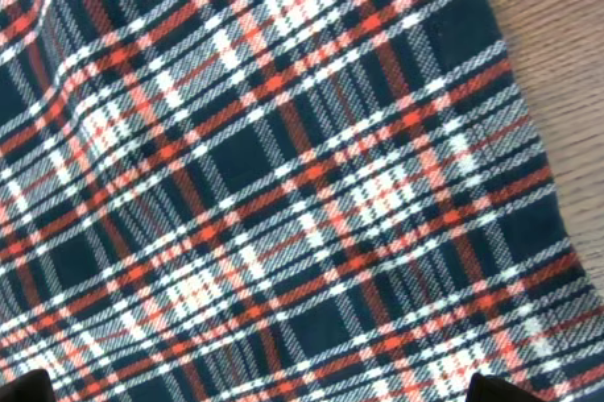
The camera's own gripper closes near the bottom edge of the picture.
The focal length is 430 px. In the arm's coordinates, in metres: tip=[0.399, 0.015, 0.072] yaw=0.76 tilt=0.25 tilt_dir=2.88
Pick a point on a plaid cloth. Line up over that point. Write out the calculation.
Plaid cloth: pixel (205, 208)
Spot straight below the gripper: (297, 279)
Error right in the picture ≈ -0.037 m
Error up in the picture ≈ 0.027 m
Picture right, in the arm's axes = (cos(yaw), sin(yaw)) = (cos(0.76), sin(0.76)) = (0.725, 0.689)
Picture up, in the arm's axes = (-sin(yaw), cos(yaw)) = (-0.689, 0.725)
Move = error right × picture right + error up × picture up = -0.037 × (0.725, 0.689) + 0.027 × (-0.689, 0.725) = (-0.045, -0.006) m
New position = tip + move = (0.399, 0.015) + (-0.045, -0.006) = (0.354, 0.009) m
Distance to move = √((-0.045)² + (-0.006)²) = 0.045 m
Lined up already (within 0.02 m)? 0.045 ≥ 0.02, so no
